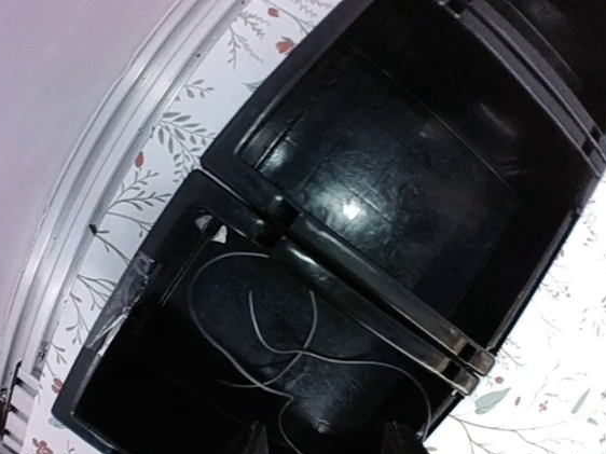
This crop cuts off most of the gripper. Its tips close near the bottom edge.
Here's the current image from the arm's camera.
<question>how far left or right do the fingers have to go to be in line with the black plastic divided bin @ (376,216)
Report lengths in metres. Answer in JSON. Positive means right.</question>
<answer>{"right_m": 0.029}</answer>
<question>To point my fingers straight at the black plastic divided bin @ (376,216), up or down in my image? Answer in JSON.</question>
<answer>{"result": "up"}</answer>
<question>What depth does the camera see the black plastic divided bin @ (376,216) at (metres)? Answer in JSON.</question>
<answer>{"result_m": 0.204}</answer>
